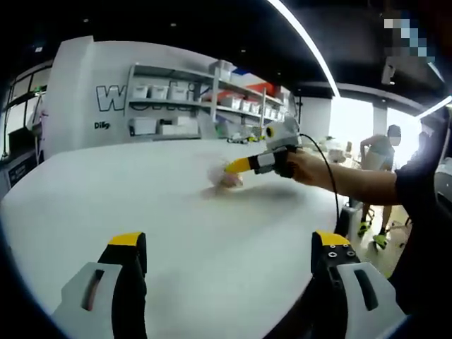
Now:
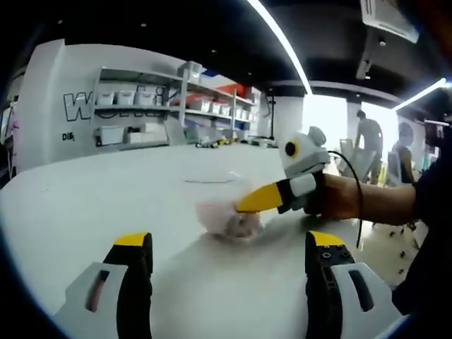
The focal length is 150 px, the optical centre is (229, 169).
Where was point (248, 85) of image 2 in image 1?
[277, 85]
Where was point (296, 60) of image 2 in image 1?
[323, 62]
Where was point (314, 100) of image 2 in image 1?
[341, 103]
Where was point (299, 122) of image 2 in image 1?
[327, 124]
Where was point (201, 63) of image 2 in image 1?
[231, 62]
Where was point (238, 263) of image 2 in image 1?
[257, 209]
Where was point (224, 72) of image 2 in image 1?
[254, 71]
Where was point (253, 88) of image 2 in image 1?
[282, 88]
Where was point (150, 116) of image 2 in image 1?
[182, 110]
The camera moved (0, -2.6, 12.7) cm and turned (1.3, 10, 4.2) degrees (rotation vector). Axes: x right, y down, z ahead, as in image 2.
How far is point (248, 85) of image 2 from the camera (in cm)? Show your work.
Same point in image 1: (277, 85)
Lens distortion: too large to triangulate
Estimated depth ≈ 427.1 cm
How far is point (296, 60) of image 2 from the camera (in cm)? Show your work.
Same point in image 1: (323, 62)
Lens distortion: too large to triangulate
Estimated depth ≈ 226.4 cm
